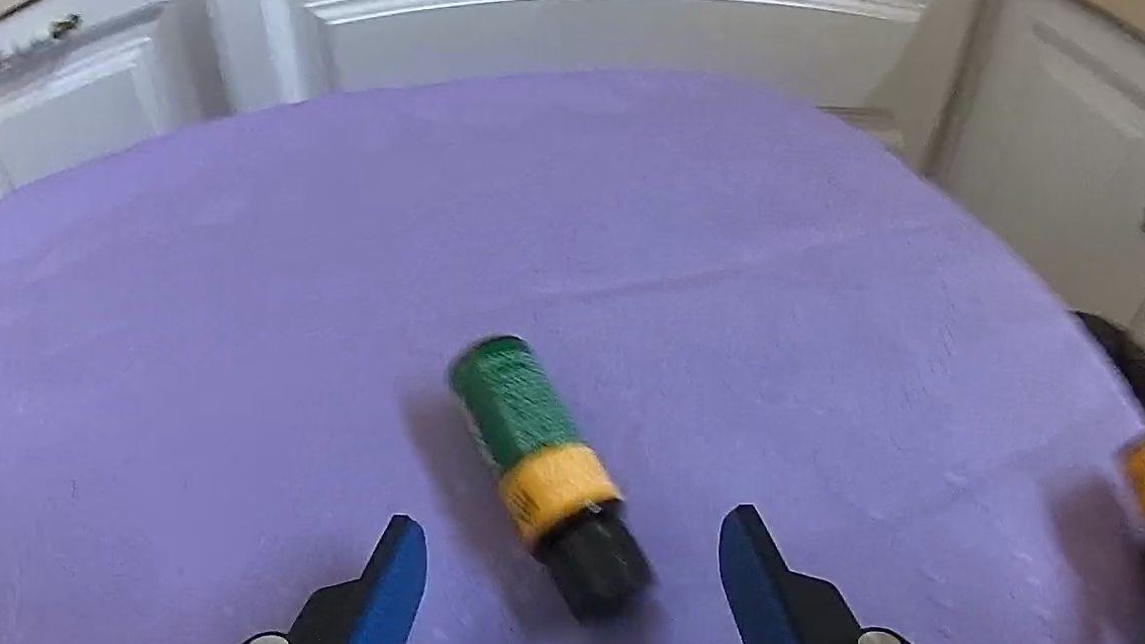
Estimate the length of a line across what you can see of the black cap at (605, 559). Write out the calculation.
Real span ≈ 1.8 cm
Endpoints: (557, 586), (636, 543)
Span in pixels = √((636 - 557)² + (586 - 543)²) = 90 px
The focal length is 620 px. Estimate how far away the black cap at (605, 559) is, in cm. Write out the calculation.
Distance from the camera = focal length × real span / span in pixels = 620 × 1.8 / 90 = 12.4 cm
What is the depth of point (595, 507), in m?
0.125
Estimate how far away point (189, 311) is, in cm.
18.7
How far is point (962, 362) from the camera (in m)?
0.178
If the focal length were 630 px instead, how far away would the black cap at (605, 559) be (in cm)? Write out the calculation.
Distance from the camera = focal length × real span / span in pixels = 630 × 1.8 / 90 = 12.6 cm
